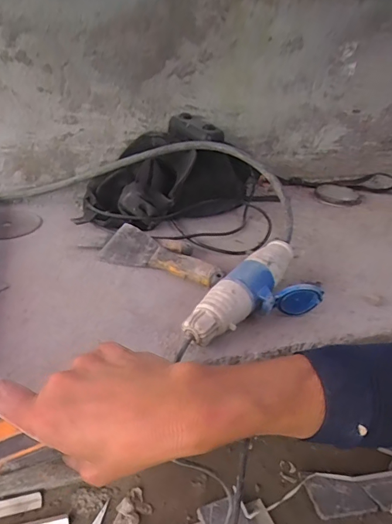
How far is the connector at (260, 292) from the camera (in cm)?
43.6
